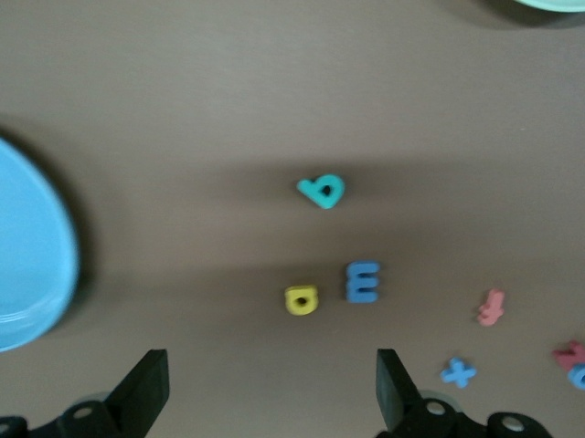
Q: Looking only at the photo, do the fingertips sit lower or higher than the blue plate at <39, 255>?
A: In the photo, the fingertips appear lower than the blue plate at <39, 255>.
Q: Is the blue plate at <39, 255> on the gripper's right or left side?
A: Looks like left.
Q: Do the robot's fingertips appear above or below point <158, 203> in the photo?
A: In the photo, the robot's fingertips are below point <158, 203>.
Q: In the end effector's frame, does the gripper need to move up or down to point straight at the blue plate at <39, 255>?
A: Shift up.
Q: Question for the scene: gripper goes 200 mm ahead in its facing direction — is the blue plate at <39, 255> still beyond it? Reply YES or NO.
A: NO.
